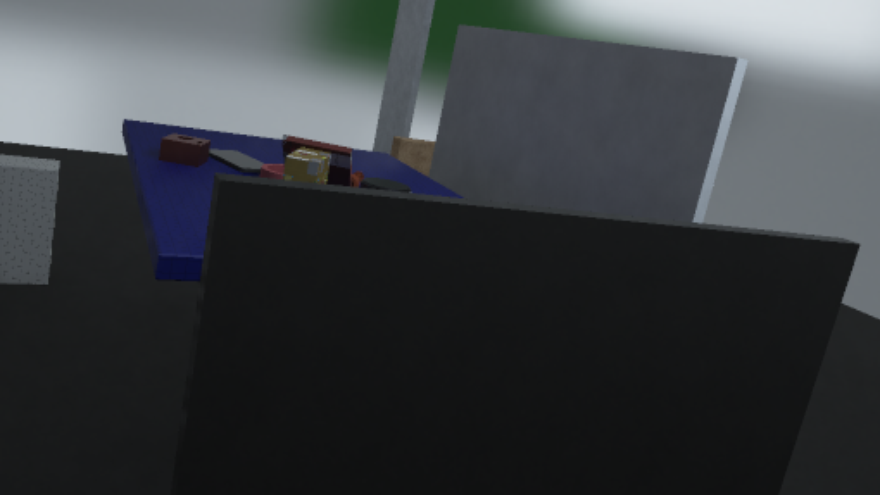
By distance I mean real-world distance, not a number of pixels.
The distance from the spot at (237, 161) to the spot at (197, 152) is 9 centimetres.
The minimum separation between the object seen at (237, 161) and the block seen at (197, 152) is 2 centimetres.
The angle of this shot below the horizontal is 15°.
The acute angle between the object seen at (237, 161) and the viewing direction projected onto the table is 47°.
